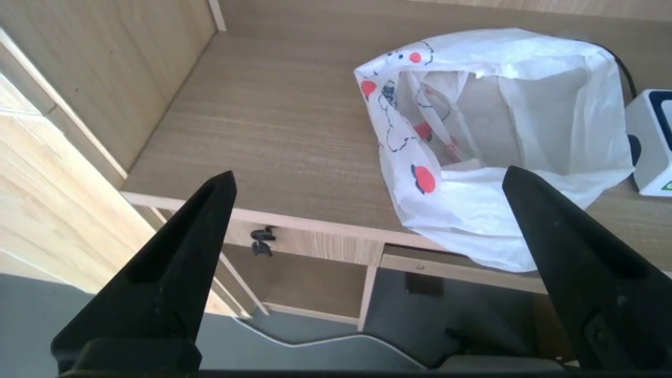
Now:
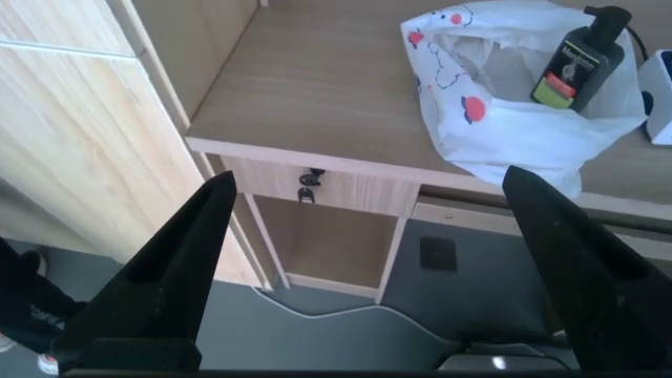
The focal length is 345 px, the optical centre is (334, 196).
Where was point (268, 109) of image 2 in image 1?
[214, 157]
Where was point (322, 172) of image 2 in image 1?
[277, 228]
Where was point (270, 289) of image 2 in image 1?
[248, 316]
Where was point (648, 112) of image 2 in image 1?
[634, 163]
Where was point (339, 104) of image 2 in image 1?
[294, 149]
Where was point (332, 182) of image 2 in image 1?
[289, 234]
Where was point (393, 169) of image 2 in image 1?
[349, 229]
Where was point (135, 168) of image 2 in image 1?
[78, 216]
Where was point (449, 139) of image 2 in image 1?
[406, 203]
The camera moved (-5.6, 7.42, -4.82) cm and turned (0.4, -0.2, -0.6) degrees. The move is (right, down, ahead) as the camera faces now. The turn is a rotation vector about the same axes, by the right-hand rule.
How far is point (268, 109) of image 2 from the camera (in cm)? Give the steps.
Match in image 1: (214, 157)
Lens distortion: small
Without the rotation = (214, 157) rotated by (-0.4, 0.2, 0.6) degrees = (216, 158)
Disparity in x = 216 − 268 = -52 px
Pixels from centre = 216 − 334 = -118 px
Depth = (focal length × move right − pixels from centre × move ahead) ÷ disparity = (345 × (-5.6) − (-118) × (-4.82)) ÷ (-52) = (-1932 − 568.76) ÷ (-52) = -2500.76 ÷ (-52) = 48.1 cm
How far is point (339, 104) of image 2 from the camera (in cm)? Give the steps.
Match in image 1: (294, 149)
Lens distortion: small
Without the rotation = (294, 149) rotated by (-0.4, 0.2, 0.6) degrees = (296, 151)
Disparity in y = 151 − 104 = 47 px
Pixels from centre = 151 − 196 = -45 px
Depth = (focal length × move down − pixels from centre × move ahead) ÷ disparity = (345 × 7.42 − (-45) × (-4.82)) ÷ 47 = (2559.9 − 216.9) ÷ 47 = 2343 ÷ 47 = 49.9 cm
